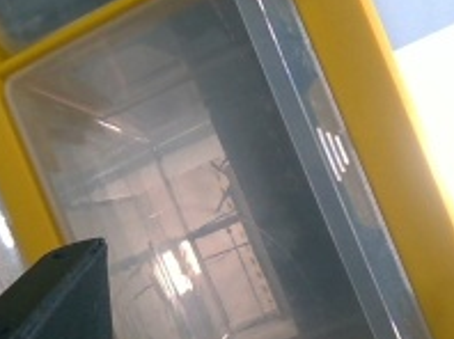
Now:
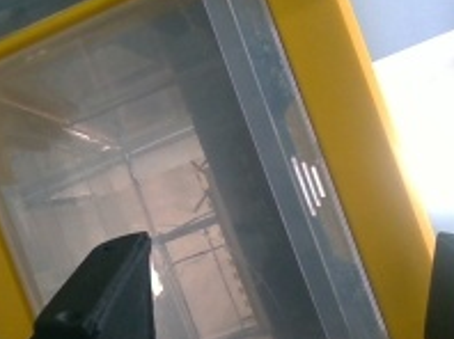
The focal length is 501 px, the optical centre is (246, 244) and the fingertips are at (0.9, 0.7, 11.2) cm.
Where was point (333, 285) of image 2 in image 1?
[360, 244]
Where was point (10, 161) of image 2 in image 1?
[55, 153]
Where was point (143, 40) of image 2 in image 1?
[161, 38]
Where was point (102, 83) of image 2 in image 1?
[128, 80]
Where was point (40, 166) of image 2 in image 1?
[81, 158]
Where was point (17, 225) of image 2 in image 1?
[68, 218]
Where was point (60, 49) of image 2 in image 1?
[92, 47]
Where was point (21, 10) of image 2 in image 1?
[54, 14]
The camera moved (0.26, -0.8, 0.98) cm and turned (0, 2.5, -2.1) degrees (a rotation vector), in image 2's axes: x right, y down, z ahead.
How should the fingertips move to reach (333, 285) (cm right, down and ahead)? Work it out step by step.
In image 1: (360, 244)
Lens distortion: small
Corrected for the turn = (360, 244) rotated by (0, -2.5, 2.1) degrees = (337, 248)
Shift in y = 248 - 285 = -37 px
Pixels from centre = 248 - 244 = 4 px
Depth = (focal length · move down - pixels from centre · move ahead) / shift = (501 · (-0.8) - 4 · 0.98) / (-37) = (-400.8 - 3.92) / (-37) = -404.72 / (-37) = 10.9 cm
Right of the camera = (x - centre x) · depth / focal length = (333 - 246) · 10.9 / 501 = 1.9 cm
Down from the camera = (y - centre y) · depth / focal length = (285 - 244) · 10.9 / 501 = 0.9 cm
From the fingertips = (right, down, depth) - fingertips = (1.9, 0.9, 10.9) - (0.9, 0.7, 11.2) = (1.0, 0.2, -0.3) cm
Between the fingers? yes
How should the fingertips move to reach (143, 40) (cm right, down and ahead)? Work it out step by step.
In image 1: (161, 38)
Lens distortion: small
Corrected for the turn = (161, 38) rotated by (0, -2.5, 2.1) degrees = (146, 33)
Shift in y = 33 - 40 = -7 px, too small to triangulate
Depth ≈ 12.6 cm
Right of the camera = (x - centre x) · depth / focal length = (143 - 246) · 12.6 / 501 = -2.6 cm
Down from the camera = (y - centre y) · depth / focal length = (40 - 244) · 12.6 / 501 = -5.1 cm
From the fingertips = (right, down, depth) - fingertips = (-2.6, -5.1, 12.6) - (0.9, 0.7, 11.2) = (-3.5, -5.8, 1.4) cm
Between the fingers? no
